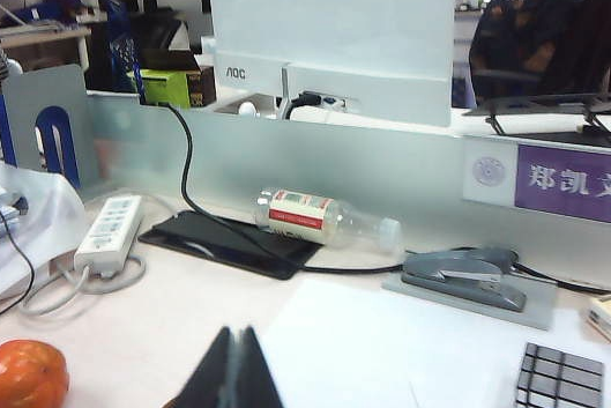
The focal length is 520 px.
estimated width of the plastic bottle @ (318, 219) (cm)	6.2
